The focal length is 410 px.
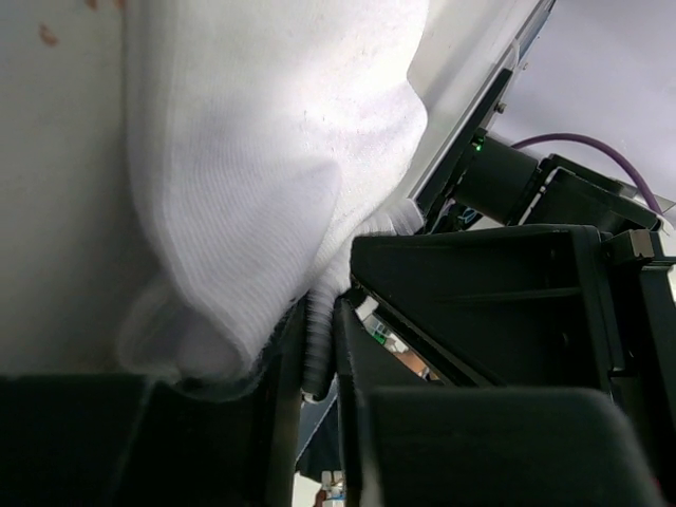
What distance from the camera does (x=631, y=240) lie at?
0.422 ft

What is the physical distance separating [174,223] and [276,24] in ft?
0.12

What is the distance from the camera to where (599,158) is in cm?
60.7

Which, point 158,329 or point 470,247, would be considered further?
point 470,247

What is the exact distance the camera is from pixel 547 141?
641mm

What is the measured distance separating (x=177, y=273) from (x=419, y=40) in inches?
4.04

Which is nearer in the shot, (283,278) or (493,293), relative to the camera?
(283,278)

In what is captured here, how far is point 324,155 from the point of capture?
0.11m

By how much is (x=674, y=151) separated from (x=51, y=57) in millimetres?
709

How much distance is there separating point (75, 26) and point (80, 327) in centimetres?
4.3

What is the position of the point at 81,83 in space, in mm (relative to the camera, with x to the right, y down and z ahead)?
(-27, -18, 43)

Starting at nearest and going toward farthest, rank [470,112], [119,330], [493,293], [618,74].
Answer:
[119,330] → [493,293] → [470,112] → [618,74]

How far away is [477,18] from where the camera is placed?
0.632ft

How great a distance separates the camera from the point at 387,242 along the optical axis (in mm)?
151

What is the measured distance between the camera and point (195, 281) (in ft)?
0.23

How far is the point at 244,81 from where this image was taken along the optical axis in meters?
0.07

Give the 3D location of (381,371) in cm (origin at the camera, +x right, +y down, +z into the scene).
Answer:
(0.9, 2.3, 8.2)

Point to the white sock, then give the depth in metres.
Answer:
[264, 158], 0.085 metres
